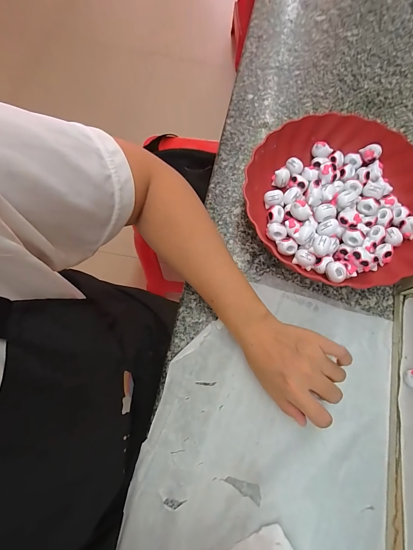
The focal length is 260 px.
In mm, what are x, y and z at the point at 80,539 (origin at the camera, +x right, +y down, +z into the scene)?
(-106, 226, 214)

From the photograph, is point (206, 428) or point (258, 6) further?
point (258, 6)

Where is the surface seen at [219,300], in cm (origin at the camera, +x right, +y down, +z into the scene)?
(1.6, 2.9, 28.1)

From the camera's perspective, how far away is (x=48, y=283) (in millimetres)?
205

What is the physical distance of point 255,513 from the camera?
241 mm

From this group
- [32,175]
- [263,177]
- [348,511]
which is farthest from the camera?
[263,177]

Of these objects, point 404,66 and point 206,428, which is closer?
point 206,428

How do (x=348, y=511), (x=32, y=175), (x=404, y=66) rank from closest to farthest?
(x=32, y=175) → (x=348, y=511) → (x=404, y=66)

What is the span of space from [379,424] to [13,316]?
35.5cm

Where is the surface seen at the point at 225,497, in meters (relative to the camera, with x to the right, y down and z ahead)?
(0.021, 0.226, 0.247)

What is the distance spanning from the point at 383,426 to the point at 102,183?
368mm

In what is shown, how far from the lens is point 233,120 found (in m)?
0.439

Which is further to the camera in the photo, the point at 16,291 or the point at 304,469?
the point at 304,469

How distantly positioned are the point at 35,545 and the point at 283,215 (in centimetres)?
39.9

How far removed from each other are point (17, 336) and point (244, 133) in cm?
40.3

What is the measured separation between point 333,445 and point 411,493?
0.259ft

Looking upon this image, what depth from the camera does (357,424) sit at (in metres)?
0.266

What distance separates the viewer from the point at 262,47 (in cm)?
50.2

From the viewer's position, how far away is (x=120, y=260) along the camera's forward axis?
4.011ft

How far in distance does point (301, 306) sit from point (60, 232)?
0.261m

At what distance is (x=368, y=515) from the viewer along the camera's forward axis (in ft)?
0.764

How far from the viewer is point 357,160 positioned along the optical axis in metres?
0.374

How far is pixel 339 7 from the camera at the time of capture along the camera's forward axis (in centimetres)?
54.0
